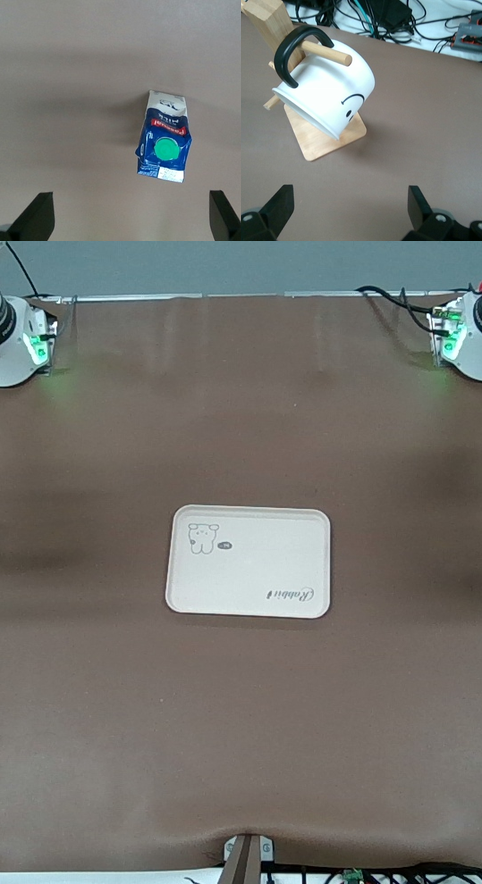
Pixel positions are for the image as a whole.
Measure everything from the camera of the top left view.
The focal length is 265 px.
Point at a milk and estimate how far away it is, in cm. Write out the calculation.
Position in the image: (164, 136)
Endpoints: (141, 131), (191, 141)
Apparent size = √((191 - 141)² + (141 - 131)²) = 51 px
True size ≈ 7.4 cm
Depth = focal length · true size / apparent size = 265 · 7.4 / 51 = 38.5 cm
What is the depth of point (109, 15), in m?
0.522
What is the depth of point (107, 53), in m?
0.542
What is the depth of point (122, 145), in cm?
59.7
